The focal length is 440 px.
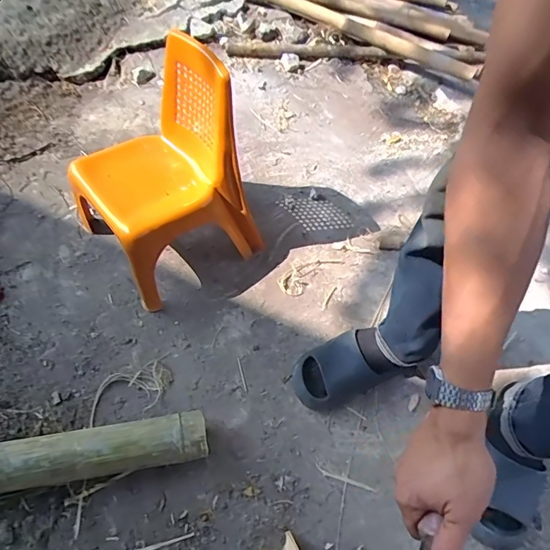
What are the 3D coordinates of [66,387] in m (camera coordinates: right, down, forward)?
(-0.404, 0.217, 0.850)

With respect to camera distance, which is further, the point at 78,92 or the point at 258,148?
the point at 78,92

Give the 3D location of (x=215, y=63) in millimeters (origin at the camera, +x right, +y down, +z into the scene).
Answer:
(-101, -357, 740)

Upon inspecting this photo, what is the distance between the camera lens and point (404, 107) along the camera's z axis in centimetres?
136.9

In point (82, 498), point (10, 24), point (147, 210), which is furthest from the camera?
point (10, 24)

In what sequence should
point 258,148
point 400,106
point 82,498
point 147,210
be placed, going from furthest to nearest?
1. point 400,106
2. point 258,148
3. point 147,210
4. point 82,498

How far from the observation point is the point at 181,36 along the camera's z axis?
837 mm

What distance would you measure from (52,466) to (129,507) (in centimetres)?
14.6

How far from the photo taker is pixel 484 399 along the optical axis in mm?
379

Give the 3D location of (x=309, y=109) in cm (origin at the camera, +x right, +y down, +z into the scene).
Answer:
(10.7, -50.3, 133.6)

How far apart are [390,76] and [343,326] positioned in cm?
92.5

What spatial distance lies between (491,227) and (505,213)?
15mm

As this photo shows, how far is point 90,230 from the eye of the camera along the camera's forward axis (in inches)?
42.36

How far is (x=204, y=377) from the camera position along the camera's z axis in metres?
0.87

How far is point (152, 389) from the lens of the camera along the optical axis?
84.7cm

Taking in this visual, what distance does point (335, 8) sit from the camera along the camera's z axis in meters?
1.49

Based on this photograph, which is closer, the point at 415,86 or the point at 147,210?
the point at 147,210

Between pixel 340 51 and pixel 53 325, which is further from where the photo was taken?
pixel 340 51

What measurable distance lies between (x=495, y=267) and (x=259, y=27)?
143.2 cm

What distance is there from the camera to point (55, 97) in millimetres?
1372

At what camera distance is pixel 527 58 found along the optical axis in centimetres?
29.6

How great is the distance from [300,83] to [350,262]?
0.68 metres

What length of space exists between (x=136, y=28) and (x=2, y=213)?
90.2cm
